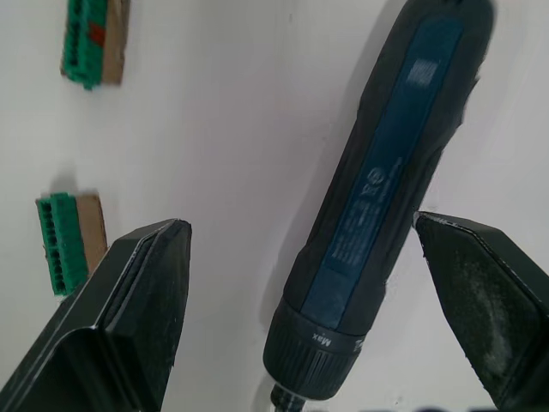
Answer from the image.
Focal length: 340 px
Question: Can you measure the spot at (83, 159) to the spot at (290, 120) in millimeters?
Answer: Roughly 94 millimeters.

Question: Can you measure the spot at (360, 15) to the spot at (311, 116) in millimeters?
Answer: Roughly 46 millimeters.

Question: Can you measure the spot at (386, 82) to the spot at (439, 51) in millimeters?
Answer: Roughly 20 millimeters.

Question: Tell me if the spot at (83, 159) is farther away than the spot at (386, 82). True or false?
Answer: True.

Question: What's the depth to the spot at (311, 116) in millimeters?
Answer: Roughly 145 millimeters.

Question: At what distance from the camera does the spot at (290, 120) appear in millimeters?
Answer: Roughly 145 millimeters.

Question: Please identify which of the spot at (439, 51) and the spot at (360, 15) is nearest the camera.
Answer: The spot at (439, 51).

